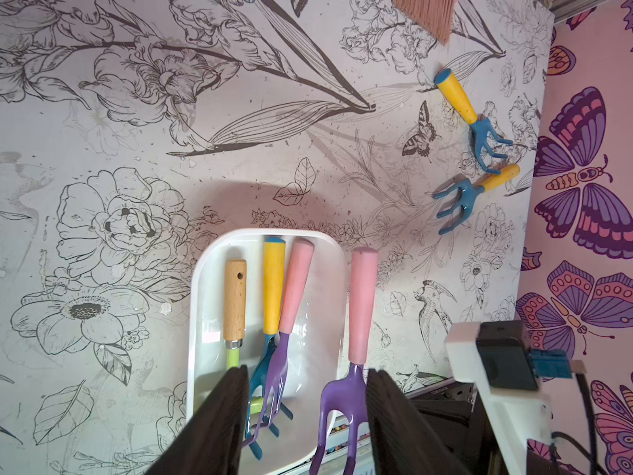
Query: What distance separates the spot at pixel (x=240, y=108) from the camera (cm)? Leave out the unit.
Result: 28.5
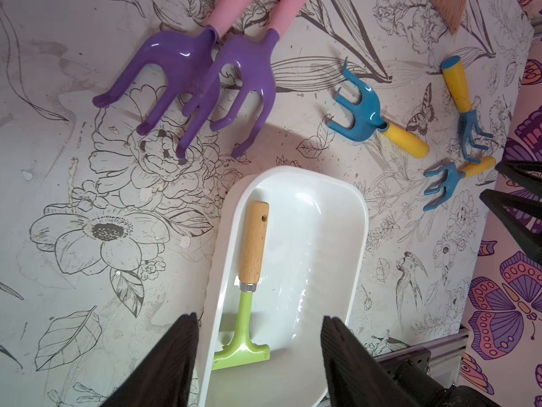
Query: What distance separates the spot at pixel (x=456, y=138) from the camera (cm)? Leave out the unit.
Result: 44.5
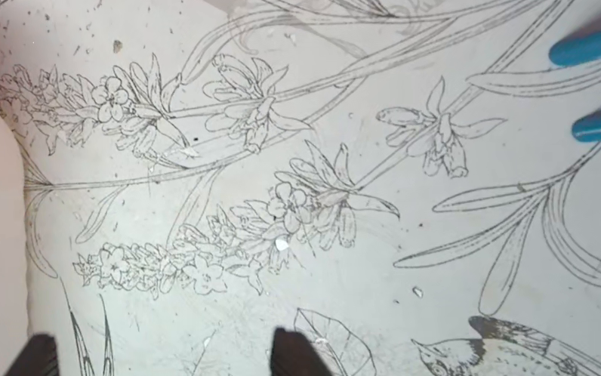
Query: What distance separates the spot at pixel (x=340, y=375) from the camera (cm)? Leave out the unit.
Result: 27.7
